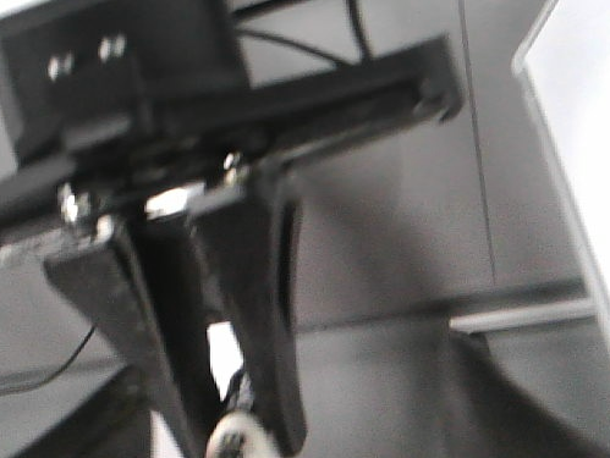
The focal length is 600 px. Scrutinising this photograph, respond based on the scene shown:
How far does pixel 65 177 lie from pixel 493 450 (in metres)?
0.12

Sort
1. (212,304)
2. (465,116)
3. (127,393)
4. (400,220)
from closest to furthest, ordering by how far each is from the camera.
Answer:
(127,393)
(212,304)
(465,116)
(400,220)

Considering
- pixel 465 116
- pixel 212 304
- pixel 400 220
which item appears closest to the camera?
pixel 212 304

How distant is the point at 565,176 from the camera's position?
601 mm

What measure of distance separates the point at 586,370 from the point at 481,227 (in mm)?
346

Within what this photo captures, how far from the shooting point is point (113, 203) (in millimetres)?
153

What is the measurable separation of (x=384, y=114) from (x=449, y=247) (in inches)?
39.23

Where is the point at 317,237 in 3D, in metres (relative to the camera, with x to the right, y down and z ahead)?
(0.023, 0.016, 1.126)

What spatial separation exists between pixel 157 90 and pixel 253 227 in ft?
0.13

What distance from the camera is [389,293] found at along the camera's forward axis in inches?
49.24

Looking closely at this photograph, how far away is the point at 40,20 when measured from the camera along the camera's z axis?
0.15 metres

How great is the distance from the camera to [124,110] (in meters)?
0.14

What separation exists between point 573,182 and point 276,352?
1.660 ft

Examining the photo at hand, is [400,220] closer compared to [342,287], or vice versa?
[400,220]

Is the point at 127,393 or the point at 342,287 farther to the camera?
the point at 342,287

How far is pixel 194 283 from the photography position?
0.18 m

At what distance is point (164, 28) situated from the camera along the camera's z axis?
0.15 m

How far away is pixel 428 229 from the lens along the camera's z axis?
1087mm

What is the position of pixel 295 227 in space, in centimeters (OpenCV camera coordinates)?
(-0.3, 0.0, 17.4)

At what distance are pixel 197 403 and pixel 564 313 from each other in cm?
115.0

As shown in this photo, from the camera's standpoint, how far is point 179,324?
6.54 inches

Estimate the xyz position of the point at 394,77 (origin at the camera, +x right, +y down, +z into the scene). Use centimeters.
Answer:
(2.2, -3.8, 15.3)
